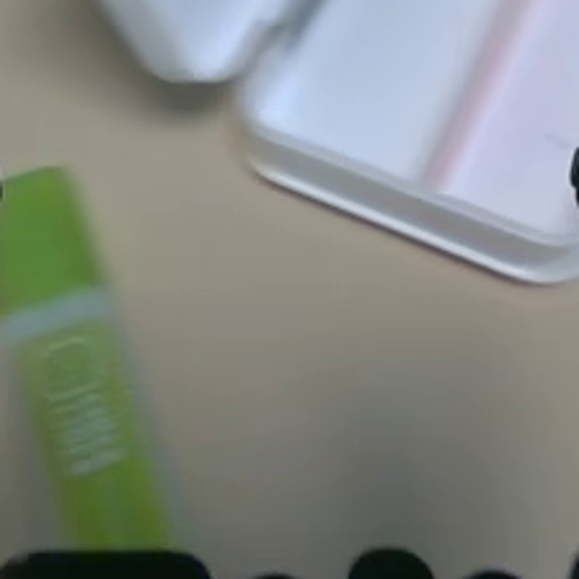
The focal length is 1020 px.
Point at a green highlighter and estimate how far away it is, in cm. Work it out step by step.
Position in the image: (50, 298)
Edges: (21, 380), (126, 352)
Size in pixels = sqrt((126 - 21)^2 + (380 - 352)^2) = 109 px
Actual size ≈ 2.2 cm
Distance = focal length * actual size / size in pixels = 1020 * 2.2 / 109 = 20.6 cm
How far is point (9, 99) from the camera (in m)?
0.251
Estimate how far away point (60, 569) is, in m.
0.065
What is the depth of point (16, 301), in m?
0.214
